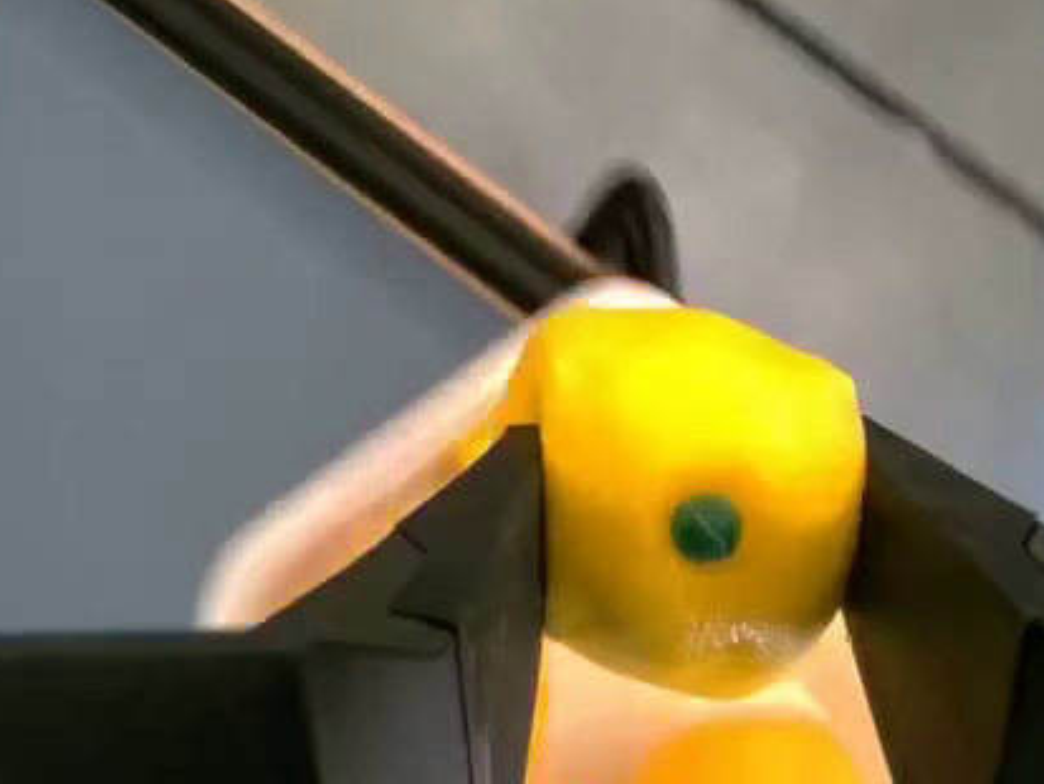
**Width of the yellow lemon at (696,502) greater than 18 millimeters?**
Yep.

